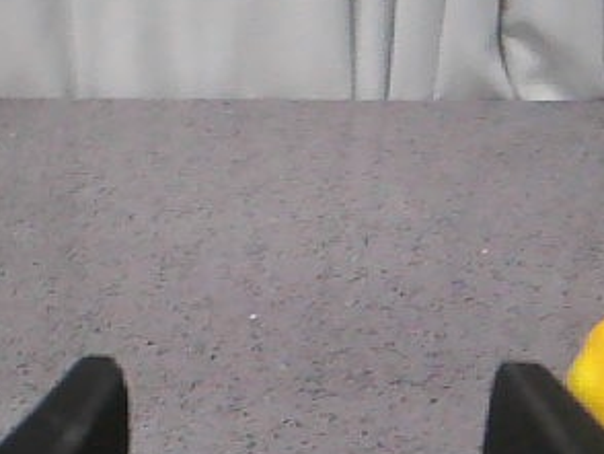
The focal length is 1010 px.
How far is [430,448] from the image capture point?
425 millimetres

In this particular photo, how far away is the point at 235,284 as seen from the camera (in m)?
0.519

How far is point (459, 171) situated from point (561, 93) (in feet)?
0.481

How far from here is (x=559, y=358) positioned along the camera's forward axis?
0.476 meters

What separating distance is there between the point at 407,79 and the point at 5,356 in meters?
0.358

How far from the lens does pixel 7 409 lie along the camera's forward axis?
17.26 inches

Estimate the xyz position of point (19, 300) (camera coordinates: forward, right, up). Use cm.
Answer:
(50.2, -13.8, -3.6)

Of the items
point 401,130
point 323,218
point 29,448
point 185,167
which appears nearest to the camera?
point 29,448

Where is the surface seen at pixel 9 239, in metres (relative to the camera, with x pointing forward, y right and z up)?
(0.549, -0.157, -0.006)

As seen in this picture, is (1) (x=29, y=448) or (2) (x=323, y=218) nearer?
(1) (x=29, y=448)

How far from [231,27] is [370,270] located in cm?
23.3

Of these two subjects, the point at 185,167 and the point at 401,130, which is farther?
the point at 401,130

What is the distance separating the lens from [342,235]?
22.08 inches

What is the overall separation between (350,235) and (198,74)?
20.5cm

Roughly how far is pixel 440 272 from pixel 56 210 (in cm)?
21.8

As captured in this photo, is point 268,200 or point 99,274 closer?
point 99,274

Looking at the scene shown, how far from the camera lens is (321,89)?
27.96 inches

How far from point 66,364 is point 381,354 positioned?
143 mm

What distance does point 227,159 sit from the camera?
24.87 inches

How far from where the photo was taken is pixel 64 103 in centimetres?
69.2

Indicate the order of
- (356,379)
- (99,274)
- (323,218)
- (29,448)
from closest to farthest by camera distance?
(29,448), (356,379), (99,274), (323,218)

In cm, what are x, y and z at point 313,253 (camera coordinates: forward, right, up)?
(54.4, 0.6, -1.4)

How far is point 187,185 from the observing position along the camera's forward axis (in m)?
0.601
